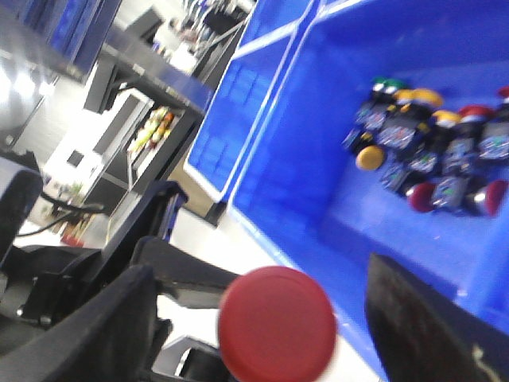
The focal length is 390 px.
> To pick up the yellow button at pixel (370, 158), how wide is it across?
3.8 centimeters.
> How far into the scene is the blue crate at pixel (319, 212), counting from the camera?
64.1 centimeters.
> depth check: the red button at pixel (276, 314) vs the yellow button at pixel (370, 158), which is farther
The yellow button.
